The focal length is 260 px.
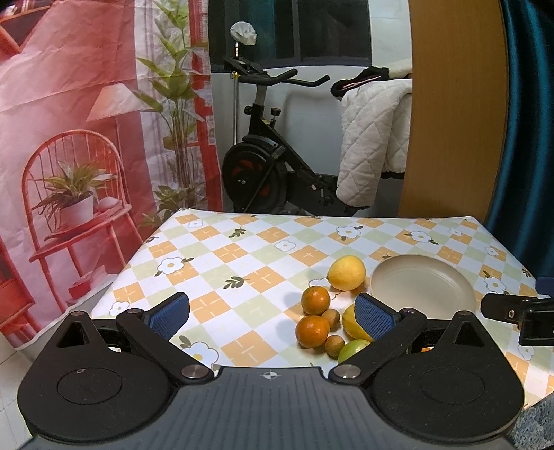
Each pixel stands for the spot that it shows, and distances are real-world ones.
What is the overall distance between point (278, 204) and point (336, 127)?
1.811 ft

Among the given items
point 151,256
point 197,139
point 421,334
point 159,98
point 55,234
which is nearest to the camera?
point 421,334

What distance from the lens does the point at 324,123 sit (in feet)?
4.50

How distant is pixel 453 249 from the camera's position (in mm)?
482

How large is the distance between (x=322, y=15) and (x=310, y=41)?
209 millimetres

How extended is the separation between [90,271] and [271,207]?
1.01 m

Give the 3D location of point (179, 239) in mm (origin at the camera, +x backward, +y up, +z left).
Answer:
(-571, -12, 212)

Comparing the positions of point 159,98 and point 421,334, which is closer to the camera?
point 421,334

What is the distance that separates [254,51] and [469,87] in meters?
1.47

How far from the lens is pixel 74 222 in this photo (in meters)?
0.71

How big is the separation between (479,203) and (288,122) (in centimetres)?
118.8

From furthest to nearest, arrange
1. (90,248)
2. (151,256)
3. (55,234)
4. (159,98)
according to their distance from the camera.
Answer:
(159,98) > (90,248) > (55,234) > (151,256)

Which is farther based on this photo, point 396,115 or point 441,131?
point 396,115

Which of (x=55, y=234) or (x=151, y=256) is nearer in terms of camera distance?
(x=151, y=256)

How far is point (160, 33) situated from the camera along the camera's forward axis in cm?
72.5

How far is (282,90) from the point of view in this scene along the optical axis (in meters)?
1.41

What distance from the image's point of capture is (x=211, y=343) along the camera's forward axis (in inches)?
12.92

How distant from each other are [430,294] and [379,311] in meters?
0.35

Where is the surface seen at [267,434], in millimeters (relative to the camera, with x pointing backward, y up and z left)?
(-40, -40, 1)

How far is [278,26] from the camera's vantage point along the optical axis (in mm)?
1336

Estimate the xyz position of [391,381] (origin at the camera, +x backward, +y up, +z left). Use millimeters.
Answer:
(-52, -37, -30)

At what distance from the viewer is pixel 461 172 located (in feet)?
1.99

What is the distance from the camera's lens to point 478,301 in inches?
13.36
